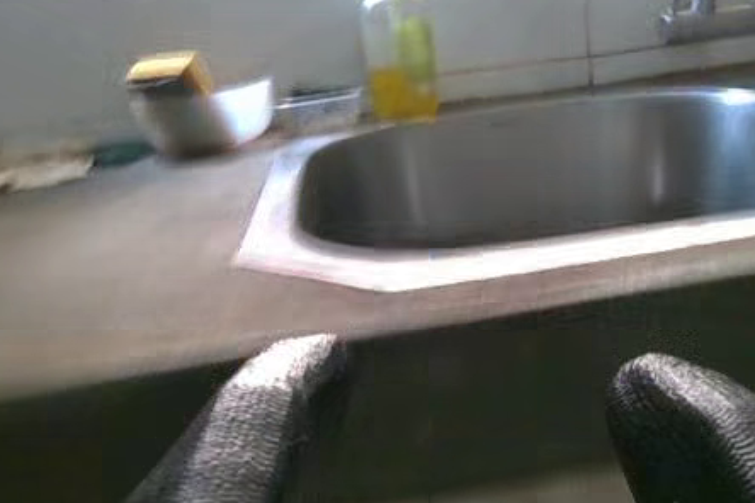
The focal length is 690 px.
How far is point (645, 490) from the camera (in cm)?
9.0
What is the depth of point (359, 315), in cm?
26.1
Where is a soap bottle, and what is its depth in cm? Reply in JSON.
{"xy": [397, 29], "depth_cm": 68.3}
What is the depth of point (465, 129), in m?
0.727
